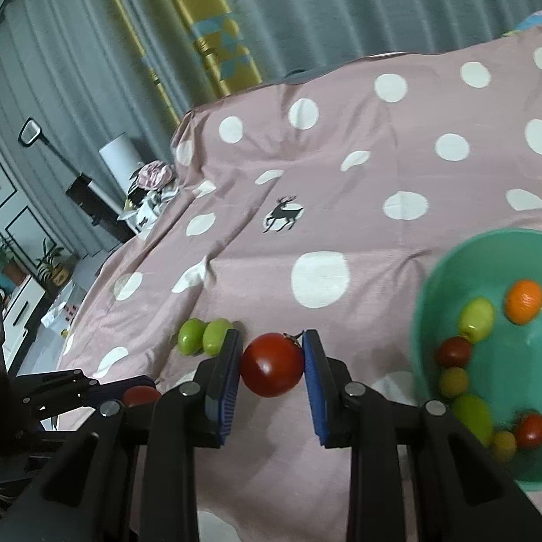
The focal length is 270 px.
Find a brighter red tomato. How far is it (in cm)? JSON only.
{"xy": [272, 364], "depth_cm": 10.7}
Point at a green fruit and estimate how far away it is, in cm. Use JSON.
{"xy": [476, 319], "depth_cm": 17.7}
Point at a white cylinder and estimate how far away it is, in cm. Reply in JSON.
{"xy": [120, 156], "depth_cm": 101.8}
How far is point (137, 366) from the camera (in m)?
0.282
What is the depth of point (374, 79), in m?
0.434
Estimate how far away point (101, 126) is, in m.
1.071
